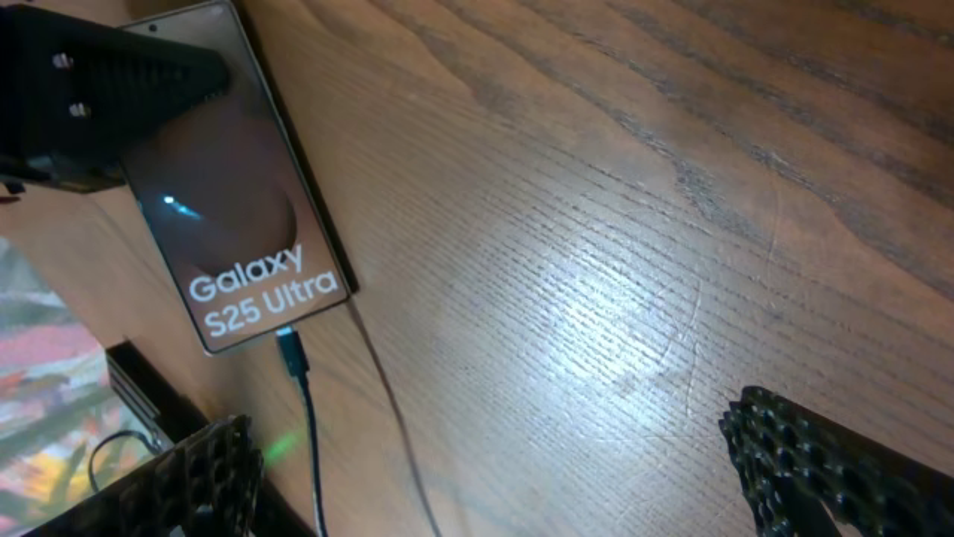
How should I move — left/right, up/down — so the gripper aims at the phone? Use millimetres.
130 millimetres left; 14 millimetres up

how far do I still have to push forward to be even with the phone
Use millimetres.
164 millimetres

